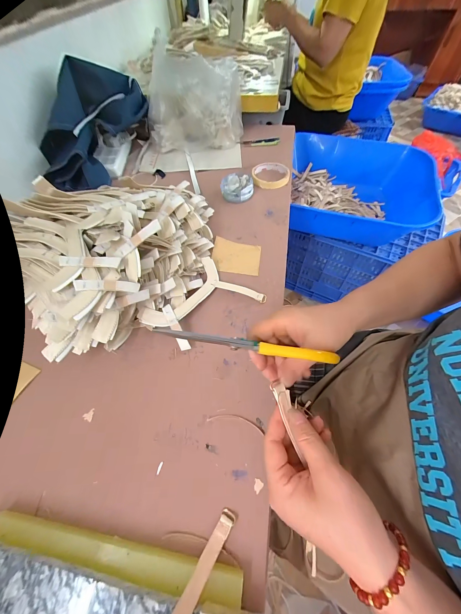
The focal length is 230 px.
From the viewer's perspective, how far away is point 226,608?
0.196 meters

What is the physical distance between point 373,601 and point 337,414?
180mm

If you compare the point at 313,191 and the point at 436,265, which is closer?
the point at 436,265

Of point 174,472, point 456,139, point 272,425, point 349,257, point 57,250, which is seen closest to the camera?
point 272,425

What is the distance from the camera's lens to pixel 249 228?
1.584ft

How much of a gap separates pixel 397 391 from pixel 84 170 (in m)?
0.711

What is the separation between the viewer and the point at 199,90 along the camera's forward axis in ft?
1.876

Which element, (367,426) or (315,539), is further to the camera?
(367,426)

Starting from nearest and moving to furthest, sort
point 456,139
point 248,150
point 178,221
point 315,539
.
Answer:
point 315,539 < point 178,221 < point 248,150 < point 456,139

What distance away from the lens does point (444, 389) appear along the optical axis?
201mm

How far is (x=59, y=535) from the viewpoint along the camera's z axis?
8.97 inches

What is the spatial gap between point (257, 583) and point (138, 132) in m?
0.977

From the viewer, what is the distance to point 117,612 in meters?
0.190

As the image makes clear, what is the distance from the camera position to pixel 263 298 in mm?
388

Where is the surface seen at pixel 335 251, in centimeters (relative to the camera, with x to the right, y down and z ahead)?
(42.7, -22.5, 95.3)

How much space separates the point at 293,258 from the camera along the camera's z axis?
109.0 centimetres

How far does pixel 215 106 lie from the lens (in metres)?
0.610

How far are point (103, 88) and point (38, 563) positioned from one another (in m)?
0.835

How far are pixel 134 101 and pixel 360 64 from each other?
85.5cm

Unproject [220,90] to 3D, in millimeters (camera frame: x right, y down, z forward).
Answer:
(-25, -526, 569)

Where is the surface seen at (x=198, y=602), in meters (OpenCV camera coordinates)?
(-0.027, 0.246, 0.195)

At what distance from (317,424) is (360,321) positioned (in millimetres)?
117

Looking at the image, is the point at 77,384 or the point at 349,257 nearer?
the point at 77,384
